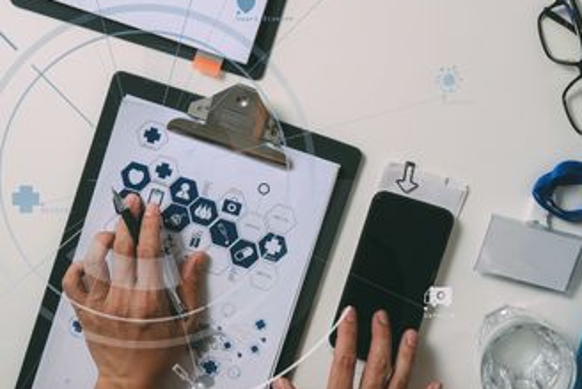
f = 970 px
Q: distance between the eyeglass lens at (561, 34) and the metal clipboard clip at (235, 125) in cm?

30.9 cm.

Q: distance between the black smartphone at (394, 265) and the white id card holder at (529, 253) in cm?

12.3 cm.

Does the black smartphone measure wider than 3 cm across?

Yes.

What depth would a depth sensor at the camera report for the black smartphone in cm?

87.9 cm.

